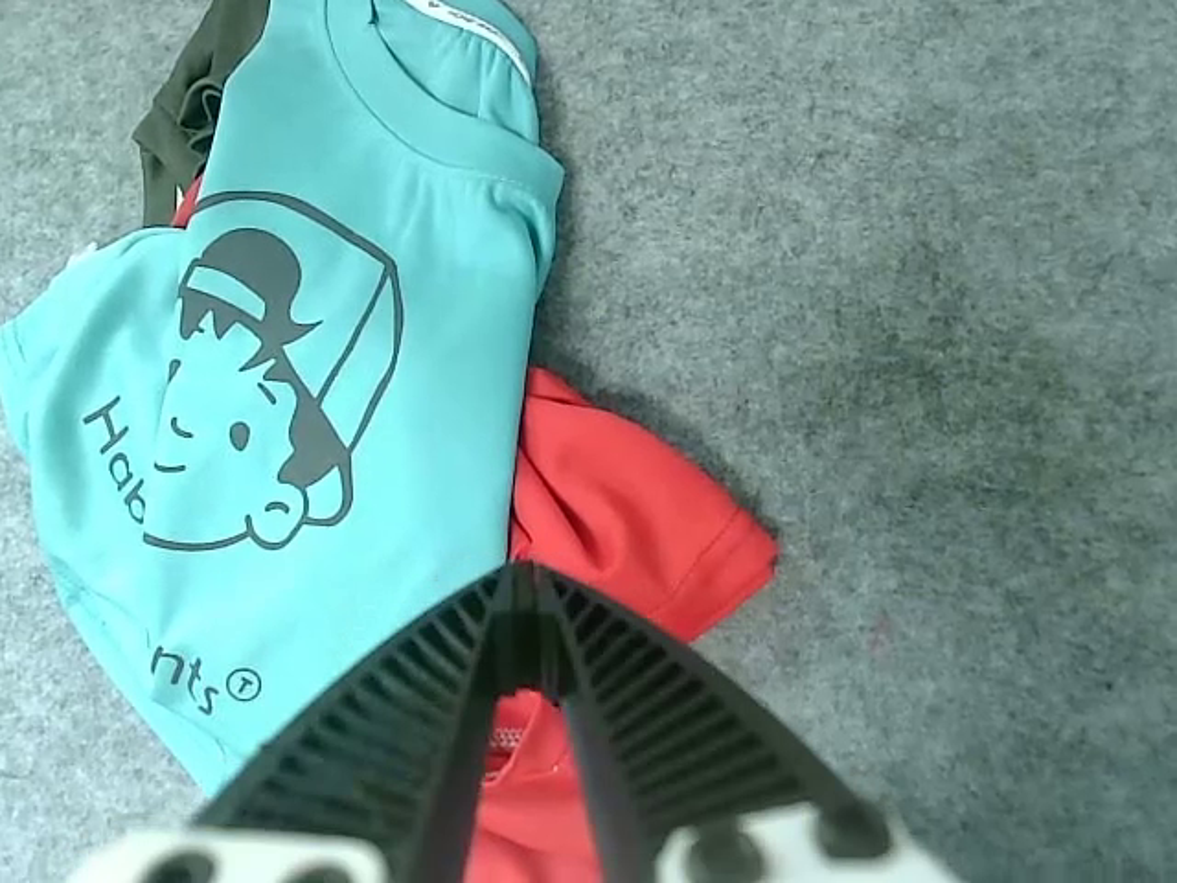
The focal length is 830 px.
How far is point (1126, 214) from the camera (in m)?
0.28
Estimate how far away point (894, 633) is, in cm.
27.2
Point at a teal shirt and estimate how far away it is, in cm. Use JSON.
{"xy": [263, 400], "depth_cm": 28.6}
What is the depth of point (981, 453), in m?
0.28
